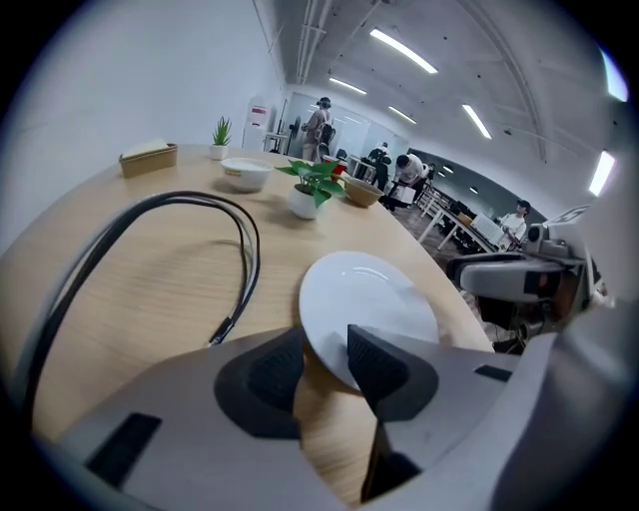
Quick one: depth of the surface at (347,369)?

The depth is 89 mm.

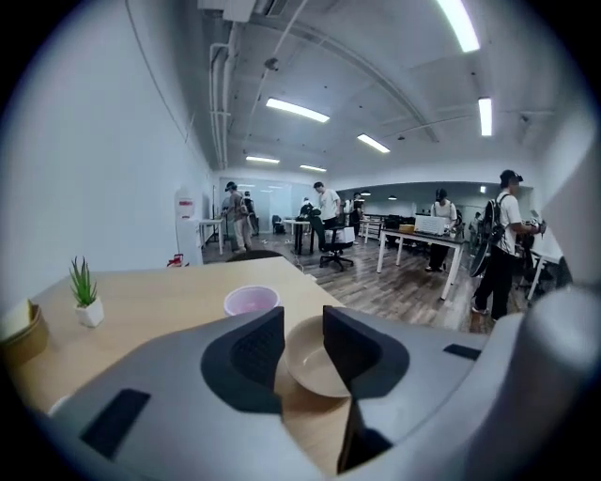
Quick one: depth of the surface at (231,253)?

The depth is 3164 mm.

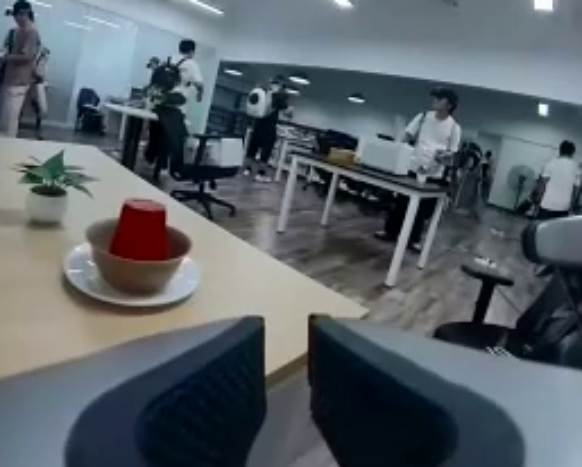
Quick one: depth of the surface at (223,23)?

The depth is 5792 mm.

